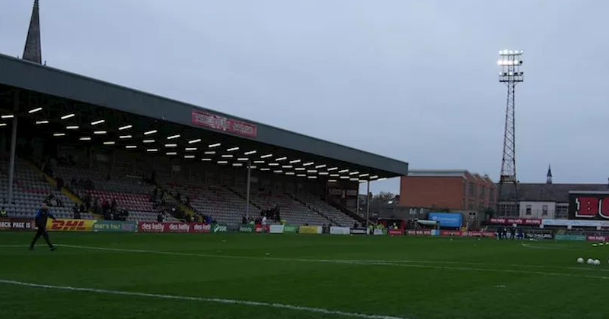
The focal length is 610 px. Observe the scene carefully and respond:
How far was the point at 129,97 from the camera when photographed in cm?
3188

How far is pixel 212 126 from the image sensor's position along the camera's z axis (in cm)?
3633

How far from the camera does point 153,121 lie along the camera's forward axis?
35075mm

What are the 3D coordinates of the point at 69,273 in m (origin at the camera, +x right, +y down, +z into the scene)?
(-4.38, 2.17, 12.03)

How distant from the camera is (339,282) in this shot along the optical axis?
11.8m

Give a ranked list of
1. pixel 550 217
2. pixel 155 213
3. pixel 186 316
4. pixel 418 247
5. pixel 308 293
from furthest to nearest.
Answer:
pixel 550 217
pixel 155 213
pixel 418 247
pixel 308 293
pixel 186 316

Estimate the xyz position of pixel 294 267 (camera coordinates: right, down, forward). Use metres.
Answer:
(-0.22, 2.65, 14.99)

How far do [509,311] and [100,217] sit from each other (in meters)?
31.0

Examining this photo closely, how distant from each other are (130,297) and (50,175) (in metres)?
33.0

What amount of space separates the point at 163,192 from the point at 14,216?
14.0 m

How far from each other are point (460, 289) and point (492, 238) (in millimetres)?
43150

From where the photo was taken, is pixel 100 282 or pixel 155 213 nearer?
pixel 100 282

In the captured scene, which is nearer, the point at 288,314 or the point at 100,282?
the point at 288,314

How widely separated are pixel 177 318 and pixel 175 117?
2769cm

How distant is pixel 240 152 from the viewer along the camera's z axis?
46.4 m

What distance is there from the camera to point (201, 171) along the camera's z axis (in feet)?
176

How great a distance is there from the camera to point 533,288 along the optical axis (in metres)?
11.6

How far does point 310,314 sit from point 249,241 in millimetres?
20879

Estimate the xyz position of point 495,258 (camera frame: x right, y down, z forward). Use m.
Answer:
(6.73, 3.50, 20.83)

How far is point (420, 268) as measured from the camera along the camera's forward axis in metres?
15.7

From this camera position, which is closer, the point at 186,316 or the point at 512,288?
the point at 186,316

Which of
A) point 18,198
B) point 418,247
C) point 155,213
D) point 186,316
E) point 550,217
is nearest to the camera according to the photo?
point 186,316

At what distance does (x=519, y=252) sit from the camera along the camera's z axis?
25.6 meters
